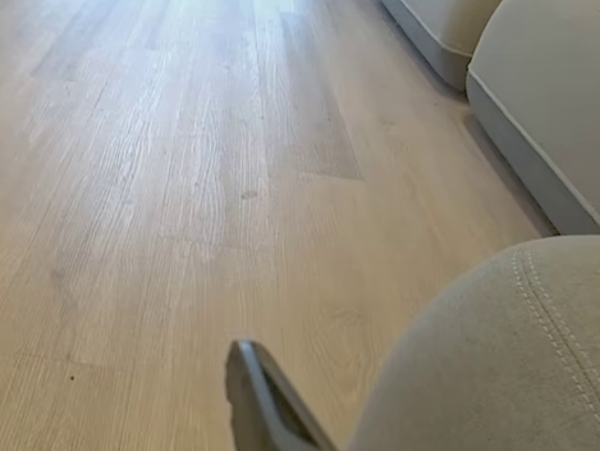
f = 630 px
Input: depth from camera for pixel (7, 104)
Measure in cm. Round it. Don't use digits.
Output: one hundred twenty-eight centimetres
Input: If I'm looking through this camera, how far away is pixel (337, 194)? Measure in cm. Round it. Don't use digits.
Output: one hundred twenty-five centimetres
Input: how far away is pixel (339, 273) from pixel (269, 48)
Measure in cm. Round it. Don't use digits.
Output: one hundred eleven centimetres
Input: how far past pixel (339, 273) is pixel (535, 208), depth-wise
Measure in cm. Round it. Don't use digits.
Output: thirty-four centimetres
